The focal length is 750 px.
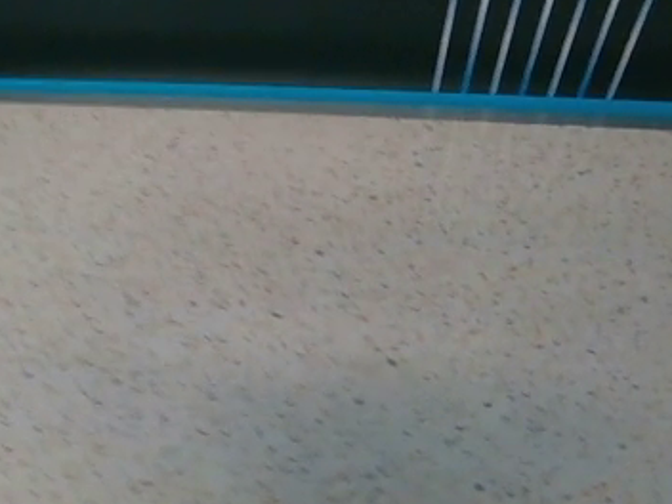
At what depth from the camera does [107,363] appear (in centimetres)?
32.5

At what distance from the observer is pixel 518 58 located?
1.628 ft

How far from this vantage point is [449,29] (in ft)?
1.570

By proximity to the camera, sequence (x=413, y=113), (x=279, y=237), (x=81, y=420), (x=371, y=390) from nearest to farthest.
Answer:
(x=81, y=420), (x=371, y=390), (x=279, y=237), (x=413, y=113)

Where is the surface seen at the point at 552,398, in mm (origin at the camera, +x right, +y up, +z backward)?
(92, -63, -334)

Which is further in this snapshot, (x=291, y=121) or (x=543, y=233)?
(x=291, y=121)

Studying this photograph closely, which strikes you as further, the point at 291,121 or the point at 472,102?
the point at 472,102

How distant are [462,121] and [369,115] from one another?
0.058 metres

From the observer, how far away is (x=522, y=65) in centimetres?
49.9

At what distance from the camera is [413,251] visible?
0.390 m

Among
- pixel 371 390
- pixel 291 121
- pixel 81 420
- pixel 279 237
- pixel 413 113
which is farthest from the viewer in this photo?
pixel 413 113

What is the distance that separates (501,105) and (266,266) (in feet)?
0.715

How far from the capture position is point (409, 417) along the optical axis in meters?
0.321

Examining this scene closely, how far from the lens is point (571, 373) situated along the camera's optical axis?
13.54 inches

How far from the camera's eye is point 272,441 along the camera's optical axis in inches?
12.02

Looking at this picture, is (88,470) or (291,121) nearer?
(88,470)

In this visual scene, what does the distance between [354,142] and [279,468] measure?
21.7 cm

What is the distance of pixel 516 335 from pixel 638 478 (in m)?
0.079

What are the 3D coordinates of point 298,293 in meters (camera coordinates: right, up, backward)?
(-0.019, -0.020, -0.364)

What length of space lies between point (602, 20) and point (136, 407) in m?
0.359

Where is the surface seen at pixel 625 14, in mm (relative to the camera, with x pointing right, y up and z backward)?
(168, 139, -477)

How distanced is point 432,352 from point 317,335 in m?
0.052

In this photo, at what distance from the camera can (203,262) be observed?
1.222ft
